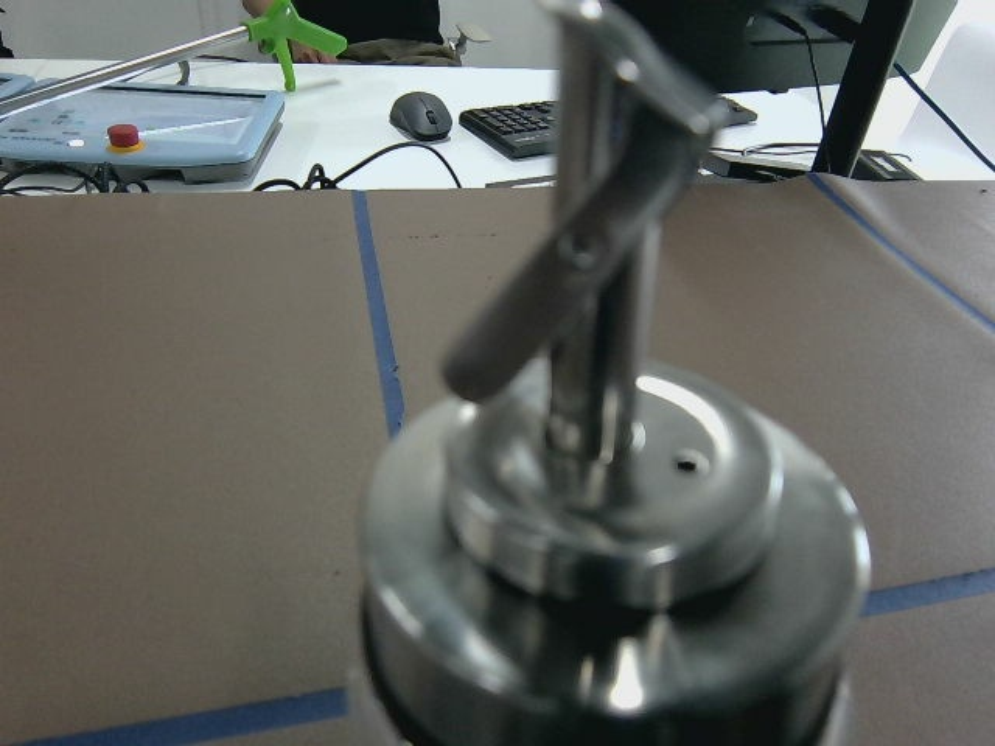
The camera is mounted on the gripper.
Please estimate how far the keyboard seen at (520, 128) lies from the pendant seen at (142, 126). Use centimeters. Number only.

44.7

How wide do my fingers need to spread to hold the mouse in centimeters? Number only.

8.2

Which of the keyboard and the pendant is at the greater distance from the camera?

keyboard

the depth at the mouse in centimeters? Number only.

92.9

